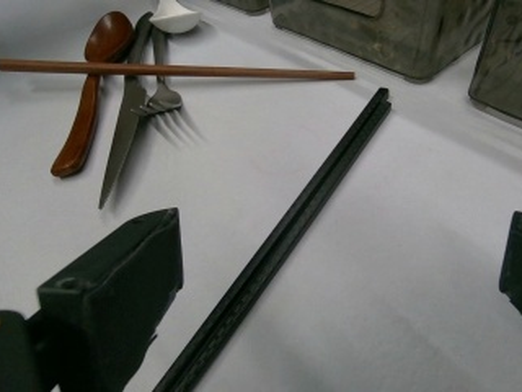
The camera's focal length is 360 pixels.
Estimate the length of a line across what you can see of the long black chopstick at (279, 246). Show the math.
True span ≈ 1.1 cm
Edge pixels: (268, 238), (289, 253)
Apparent span = √((289 - 268)² + (253 - 238)²) = 26 px
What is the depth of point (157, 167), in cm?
19.5
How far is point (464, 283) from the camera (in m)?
0.133
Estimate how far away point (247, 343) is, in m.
0.128
